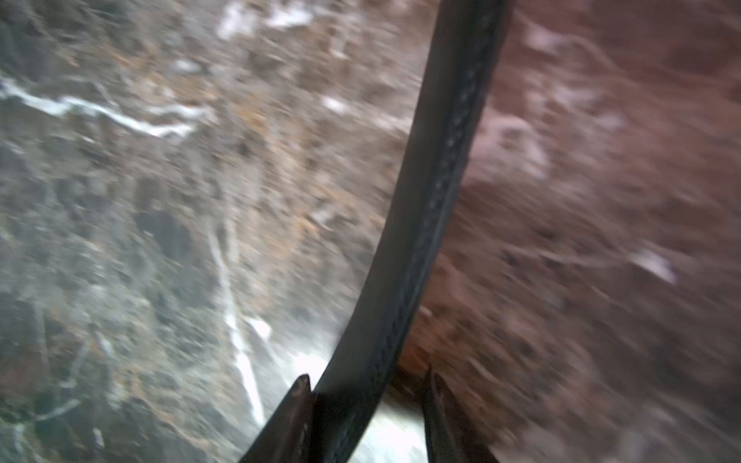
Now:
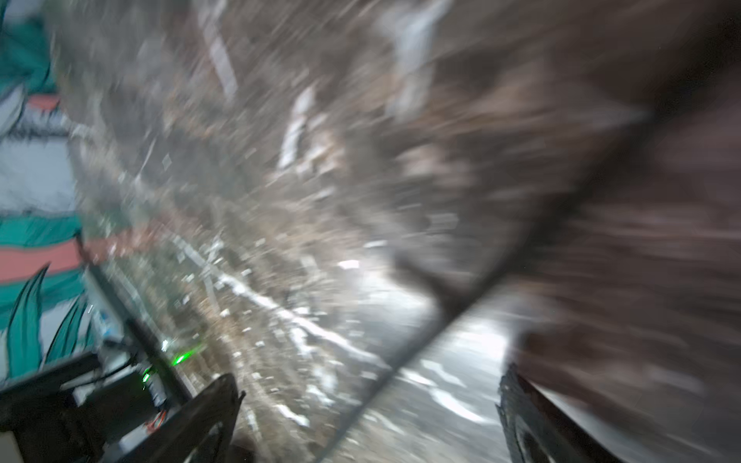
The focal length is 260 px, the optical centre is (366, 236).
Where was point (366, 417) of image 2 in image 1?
out of view
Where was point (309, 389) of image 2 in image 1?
out of view
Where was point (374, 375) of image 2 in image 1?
out of view
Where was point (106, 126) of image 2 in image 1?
out of view
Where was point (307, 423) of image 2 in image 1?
out of view
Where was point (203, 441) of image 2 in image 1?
on the gripper
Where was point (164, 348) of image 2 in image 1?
out of view
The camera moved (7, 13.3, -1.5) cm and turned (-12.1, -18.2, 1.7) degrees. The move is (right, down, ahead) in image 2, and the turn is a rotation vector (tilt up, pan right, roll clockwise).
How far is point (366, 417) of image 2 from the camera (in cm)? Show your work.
Same point in image 1: out of view, so can't triangulate
Depth: about 15.4 cm
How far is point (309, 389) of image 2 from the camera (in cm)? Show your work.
Same point in image 1: out of view, so can't triangulate
Depth: about 17.8 cm
